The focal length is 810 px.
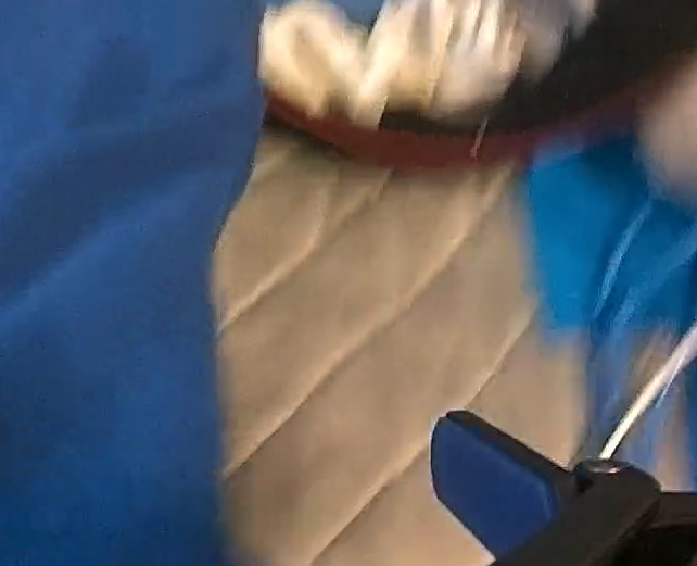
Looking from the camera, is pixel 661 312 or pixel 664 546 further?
pixel 661 312

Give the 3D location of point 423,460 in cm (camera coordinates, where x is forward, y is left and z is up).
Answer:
(26.8, -2.7, -5.9)

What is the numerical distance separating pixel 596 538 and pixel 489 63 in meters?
0.273

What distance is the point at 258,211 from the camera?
0.328 meters

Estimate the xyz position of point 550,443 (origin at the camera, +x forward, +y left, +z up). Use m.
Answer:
(0.271, -0.071, -0.055)

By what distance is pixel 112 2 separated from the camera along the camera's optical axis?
11.53 inches

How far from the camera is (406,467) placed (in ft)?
0.875

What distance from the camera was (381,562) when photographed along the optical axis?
0.813ft

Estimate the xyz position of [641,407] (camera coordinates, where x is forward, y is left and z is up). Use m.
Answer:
(0.258, -0.100, -0.042)

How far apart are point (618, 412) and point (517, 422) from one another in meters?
0.036

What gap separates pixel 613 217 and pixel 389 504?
5.47 inches

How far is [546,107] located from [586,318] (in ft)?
0.264

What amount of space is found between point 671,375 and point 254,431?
0.476 ft

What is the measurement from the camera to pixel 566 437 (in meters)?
0.272

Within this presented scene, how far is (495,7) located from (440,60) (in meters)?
0.034

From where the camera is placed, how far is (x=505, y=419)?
0.905 ft

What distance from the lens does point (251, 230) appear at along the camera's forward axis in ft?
1.060

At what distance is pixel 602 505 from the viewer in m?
0.085

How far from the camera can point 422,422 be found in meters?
0.276
